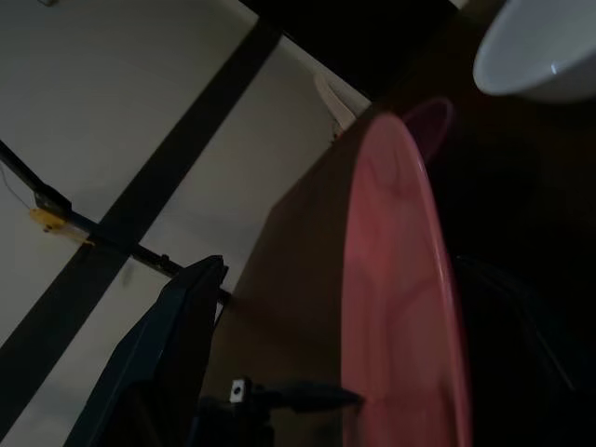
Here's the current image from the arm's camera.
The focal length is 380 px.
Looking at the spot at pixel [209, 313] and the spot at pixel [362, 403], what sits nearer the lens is the spot at pixel [209, 313].
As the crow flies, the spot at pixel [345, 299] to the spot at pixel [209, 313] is 19 cm.
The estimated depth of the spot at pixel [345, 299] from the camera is 27 cm.
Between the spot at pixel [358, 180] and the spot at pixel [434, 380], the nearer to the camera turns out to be the spot at pixel [434, 380].
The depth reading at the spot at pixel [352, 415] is 23 cm.
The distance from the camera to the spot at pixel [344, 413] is 24 cm.
